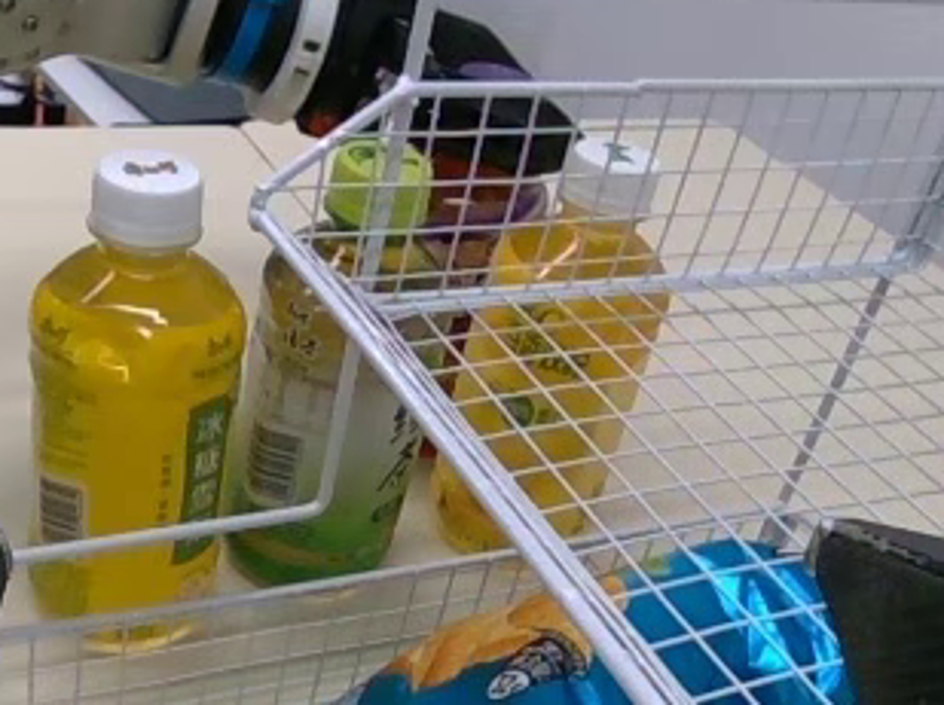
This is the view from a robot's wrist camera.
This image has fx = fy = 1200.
> If the two objects switched spots, which would shift left in the camera's view, the yellow bottle @ (x=548, y=383) or the green bottle @ (x=297, y=337)?
the yellow bottle
> If the yellow bottle @ (x=548, y=383) is handed over to where the green bottle @ (x=297, y=337) sits, which way does it travel in the image, left or right?
left
